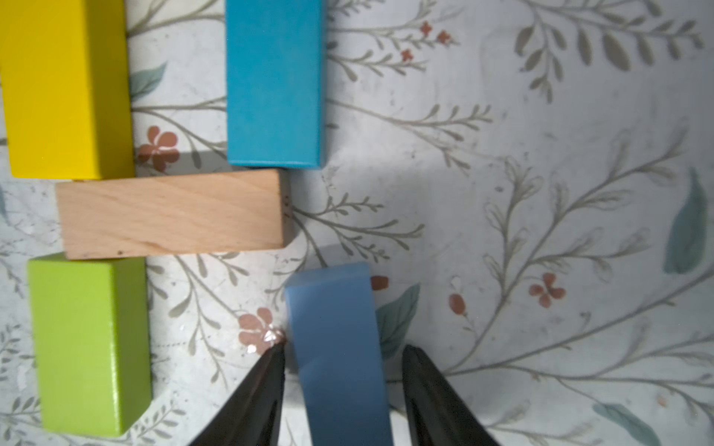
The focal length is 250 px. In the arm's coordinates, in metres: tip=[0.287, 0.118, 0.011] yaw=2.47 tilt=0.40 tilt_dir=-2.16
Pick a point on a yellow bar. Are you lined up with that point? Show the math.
Yellow bar: pixel (63, 39)
Where the gripper would land: (347, 361)
Error right in the picture ≈ -0.088 m
Error up in the picture ≈ 0.103 m
Picture right, in the arm's axes = (cos(yaw), sin(yaw)) = (cos(2.47), sin(2.47)) = (-0.783, 0.622)
Picture up, in the arm's axes = (-sin(yaw), cos(yaw)) = (-0.622, -0.783)
Move = error right × picture right + error up × picture up = -0.088 × (-0.783, 0.622) + 0.103 × (-0.622, -0.783) = (0.005, -0.135) m
Goal = tip + move = (0.287, 0.118) + (0.005, -0.135) = (0.292, -0.017) m
Length of the move = √(0.005² + (-0.135)²) = 0.135 m
Lined up (within 0.02 m)? 0.135 ≥ 0.02, so no
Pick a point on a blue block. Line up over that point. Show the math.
Blue block: pixel (273, 30)
Where the gripper would land: (347, 361)
Error right in the picture ≈ -0.023 m
Error up in the picture ≈ 0.104 m
Picture right, in the arm's axes = (cos(yaw), sin(yaw)) = (cos(2.47), sin(2.47)) = (-0.783, 0.622)
Picture up, in the arm's axes = (-sin(yaw), cos(yaw)) = (-0.622, -0.783)
Move = error right × picture right + error up × picture up = -0.023 × (-0.783, 0.622) + 0.104 × (-0.622, -0.783) = (-0.047, -0.096) m
Goal = tip + move = (0.287, 0.118) + (-0.047, -0.096) = (0.240, 0.022) m
Length of the move = √((-0.047)² + (-0.096)²) = 0.107 m
Lined up to begin with (within 0.02 m)? 0.107 ≥ 0.02, so no
